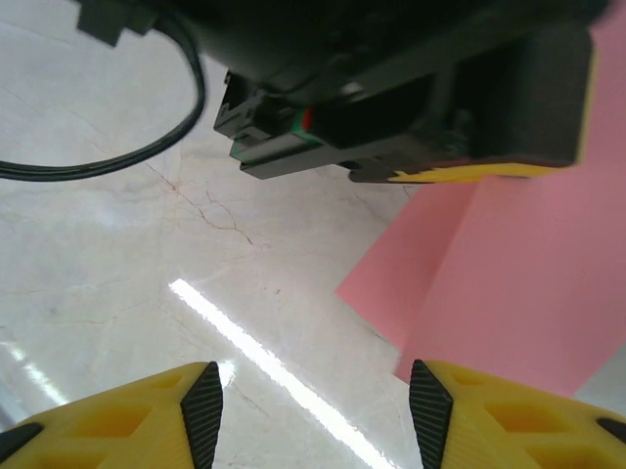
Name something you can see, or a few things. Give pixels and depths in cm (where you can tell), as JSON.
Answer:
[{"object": "sheet", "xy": [529, 283], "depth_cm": 15.8}, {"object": "black cable", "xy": [148, 148]}]

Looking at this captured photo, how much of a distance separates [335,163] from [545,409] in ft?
0.220

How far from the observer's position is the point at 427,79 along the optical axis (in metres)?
0.072

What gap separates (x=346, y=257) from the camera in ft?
0.578

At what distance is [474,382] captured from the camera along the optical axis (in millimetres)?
75

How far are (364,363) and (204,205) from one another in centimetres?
10.8

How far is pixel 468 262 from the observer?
0.537 feet

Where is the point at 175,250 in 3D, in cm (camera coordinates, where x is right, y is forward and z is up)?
(-6.8, 19.6, -0.8)

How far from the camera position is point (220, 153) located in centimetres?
19.4

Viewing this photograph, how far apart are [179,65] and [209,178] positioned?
0.064m

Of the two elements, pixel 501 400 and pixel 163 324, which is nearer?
pixel 501 400

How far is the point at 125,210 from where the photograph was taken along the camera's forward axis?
20.5 centimetres

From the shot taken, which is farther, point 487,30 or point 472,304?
point 472,304

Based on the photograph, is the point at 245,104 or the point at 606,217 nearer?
the point at 245,104

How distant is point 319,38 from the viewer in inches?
2.58

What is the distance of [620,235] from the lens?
0.496 ft

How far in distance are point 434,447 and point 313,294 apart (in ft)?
0.347

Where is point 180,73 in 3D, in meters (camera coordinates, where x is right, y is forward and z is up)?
(-0.068, 0.202, 0.086)
